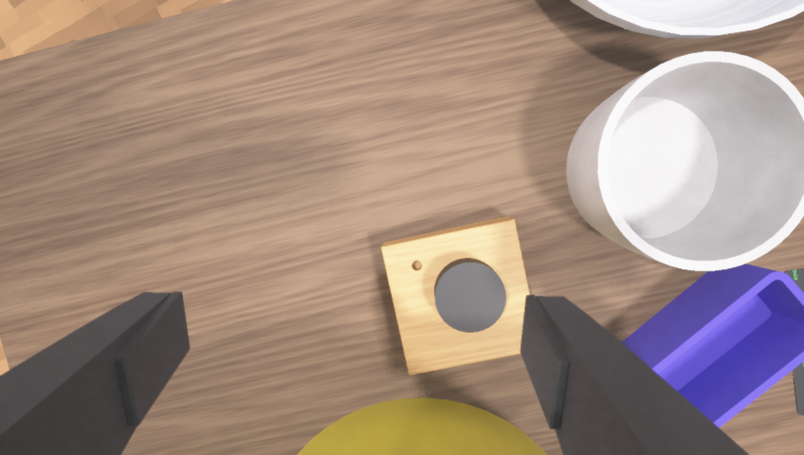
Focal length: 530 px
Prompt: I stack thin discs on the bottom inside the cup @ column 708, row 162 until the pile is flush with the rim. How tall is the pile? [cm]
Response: 7

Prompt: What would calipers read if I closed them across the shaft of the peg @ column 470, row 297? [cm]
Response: 4

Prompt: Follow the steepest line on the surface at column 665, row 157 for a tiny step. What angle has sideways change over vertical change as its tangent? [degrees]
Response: 90

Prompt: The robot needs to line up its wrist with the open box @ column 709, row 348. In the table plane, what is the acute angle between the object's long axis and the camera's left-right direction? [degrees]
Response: 41

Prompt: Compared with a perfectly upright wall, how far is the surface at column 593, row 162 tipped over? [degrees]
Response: 0

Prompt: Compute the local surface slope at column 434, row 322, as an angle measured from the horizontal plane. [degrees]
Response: 0

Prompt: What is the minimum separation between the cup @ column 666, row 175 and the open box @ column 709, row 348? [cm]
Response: 2

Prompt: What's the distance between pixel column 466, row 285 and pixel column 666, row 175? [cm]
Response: 13

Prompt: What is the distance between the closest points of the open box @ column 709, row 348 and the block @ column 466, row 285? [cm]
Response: 5

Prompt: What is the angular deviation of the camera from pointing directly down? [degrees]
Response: 5

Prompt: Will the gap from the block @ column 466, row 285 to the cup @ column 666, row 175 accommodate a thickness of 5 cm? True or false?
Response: False.

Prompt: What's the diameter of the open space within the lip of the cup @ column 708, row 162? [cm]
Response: 9

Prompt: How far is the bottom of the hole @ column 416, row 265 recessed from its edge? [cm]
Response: 1

